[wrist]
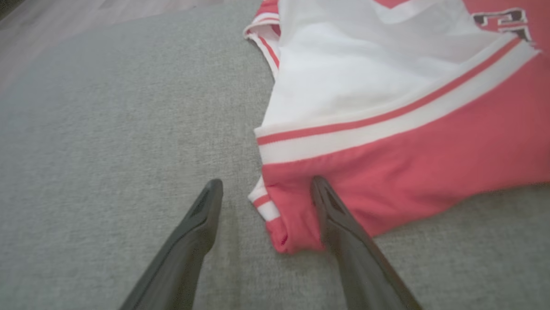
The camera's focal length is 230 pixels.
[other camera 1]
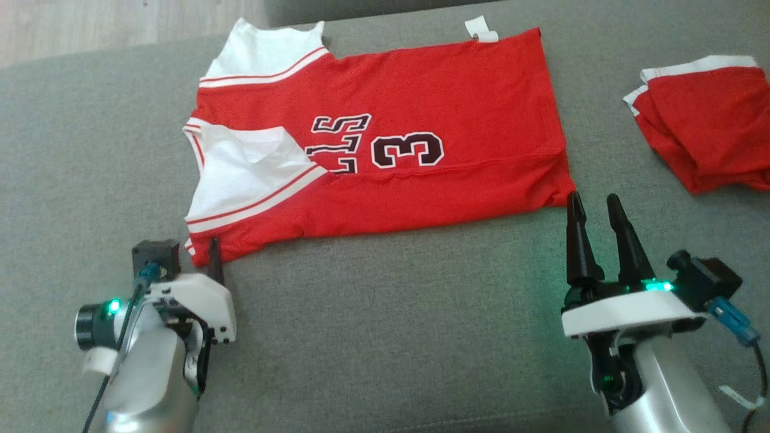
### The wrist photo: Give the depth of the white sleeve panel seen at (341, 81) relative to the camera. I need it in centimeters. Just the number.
12.5

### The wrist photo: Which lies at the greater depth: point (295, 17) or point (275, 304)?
point (295, 17)

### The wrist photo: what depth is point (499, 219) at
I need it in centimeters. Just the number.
9.3

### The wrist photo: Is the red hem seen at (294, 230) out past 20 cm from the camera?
No.

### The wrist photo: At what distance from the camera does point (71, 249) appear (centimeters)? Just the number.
10.1

